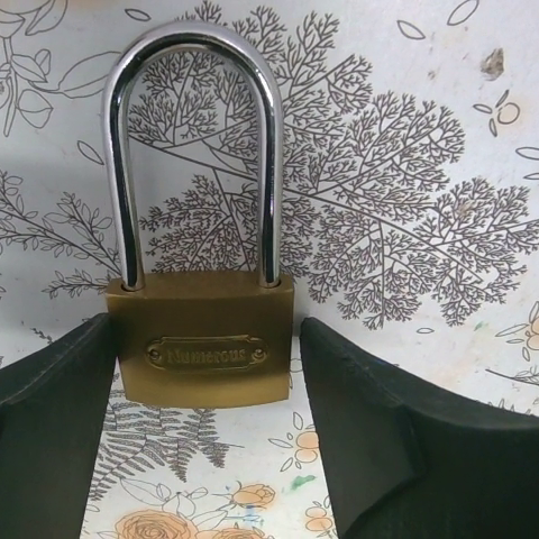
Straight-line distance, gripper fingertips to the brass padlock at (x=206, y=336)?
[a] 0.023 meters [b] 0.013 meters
b
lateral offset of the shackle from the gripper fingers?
Left by 0.007 meters
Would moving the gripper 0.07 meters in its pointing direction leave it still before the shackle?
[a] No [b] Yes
a
